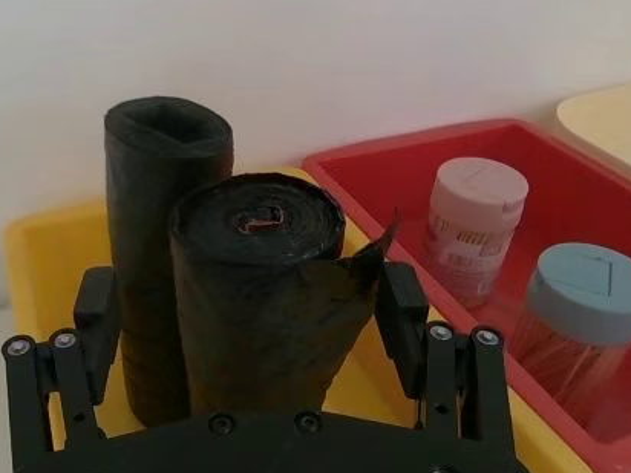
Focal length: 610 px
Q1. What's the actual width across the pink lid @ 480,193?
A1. The pink lid @ 480,193: about 5.0 cm.

